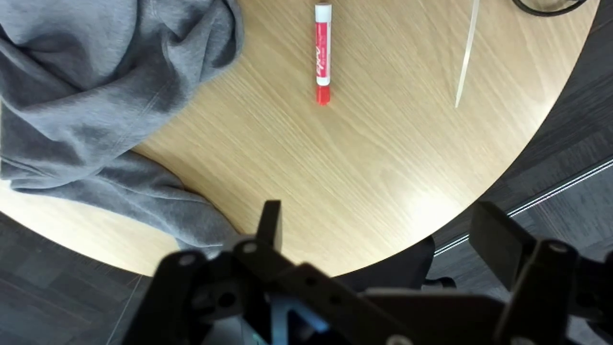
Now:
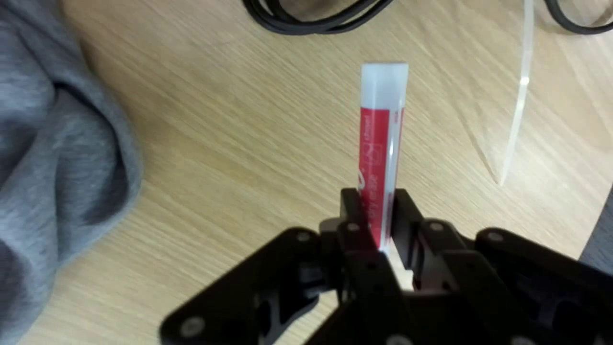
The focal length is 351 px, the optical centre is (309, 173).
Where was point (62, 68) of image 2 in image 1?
out of view
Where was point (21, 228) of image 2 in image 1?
[190, 59]
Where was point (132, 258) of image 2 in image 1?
[224, 95]
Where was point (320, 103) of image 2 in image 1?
[348, 27]
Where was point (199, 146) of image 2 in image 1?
[273, 38]
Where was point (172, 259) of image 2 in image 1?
[245, 102]
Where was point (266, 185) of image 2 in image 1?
[306, 70]
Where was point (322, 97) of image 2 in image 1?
[350, 23]
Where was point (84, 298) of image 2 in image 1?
[195, 112]
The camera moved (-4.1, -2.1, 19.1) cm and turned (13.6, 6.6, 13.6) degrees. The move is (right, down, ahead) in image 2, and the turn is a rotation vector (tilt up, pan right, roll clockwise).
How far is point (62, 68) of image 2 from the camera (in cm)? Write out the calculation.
In image 1: out of view, so can't triangulate
Depth ≈ 16.8 cm
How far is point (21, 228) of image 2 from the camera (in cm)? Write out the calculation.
In image 1: (190, 59)
Lens distortion: small
With the camera's turn undone = (190, 59) rotated by (-13.6, -6.6, -13.6) degrees = (134, 178)
Shift in x = 134 - 21 = 113 px
Pixels from centre = 134 - 309 = -175 px
Depth = (focal length · move right - pixels from centre · move ahead) / shift = (351 · (-4.1) - (-175) · 19.1) / 113 = (-1439.1 - (-3342.5)) / 113 = 1903.4 / 113 = 16.8 cm
